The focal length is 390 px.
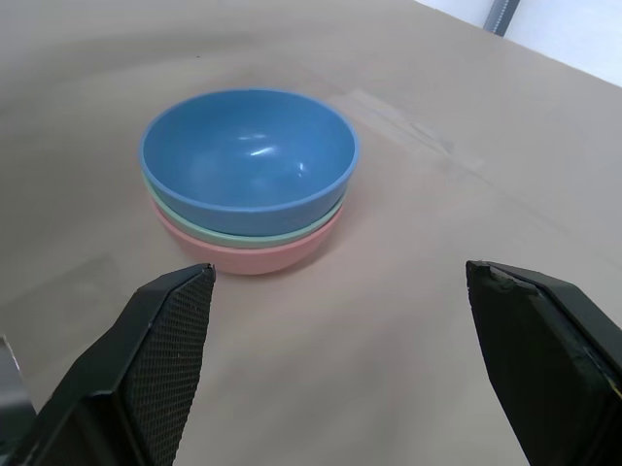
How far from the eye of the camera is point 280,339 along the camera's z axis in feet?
0.793

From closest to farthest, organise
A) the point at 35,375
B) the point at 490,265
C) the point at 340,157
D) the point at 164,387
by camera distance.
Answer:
the point at 164,387, the point at 490,265, the point at 35,375, the point at 340,157

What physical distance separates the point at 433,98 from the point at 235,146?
0.300 metres

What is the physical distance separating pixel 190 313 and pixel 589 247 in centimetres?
37.4

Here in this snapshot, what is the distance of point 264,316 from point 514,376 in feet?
0.623

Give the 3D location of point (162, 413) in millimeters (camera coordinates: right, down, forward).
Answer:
(-25, 32, 67)

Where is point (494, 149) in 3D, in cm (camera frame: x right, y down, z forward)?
(20.8, -9.0, 42.0)

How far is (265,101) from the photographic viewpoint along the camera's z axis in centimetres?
29.1

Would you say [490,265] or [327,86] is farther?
[327,86]

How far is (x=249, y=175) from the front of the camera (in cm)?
30.0

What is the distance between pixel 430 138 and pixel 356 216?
15.9 centimetres

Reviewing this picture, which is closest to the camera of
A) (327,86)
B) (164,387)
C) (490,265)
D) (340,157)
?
(164,387)

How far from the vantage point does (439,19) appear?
696mm

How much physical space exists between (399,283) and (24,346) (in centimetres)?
24.4

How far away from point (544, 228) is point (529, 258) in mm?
48

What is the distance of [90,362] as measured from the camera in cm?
6.0

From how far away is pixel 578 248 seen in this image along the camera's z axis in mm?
333

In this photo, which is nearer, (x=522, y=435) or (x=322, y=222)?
(x=522, y=435)

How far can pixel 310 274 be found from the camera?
0.279m

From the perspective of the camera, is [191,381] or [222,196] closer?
[191,381]

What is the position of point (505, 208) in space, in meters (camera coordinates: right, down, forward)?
(0.188, -0.022, 0.357)

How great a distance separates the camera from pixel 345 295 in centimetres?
27.1

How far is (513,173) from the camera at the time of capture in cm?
39.6
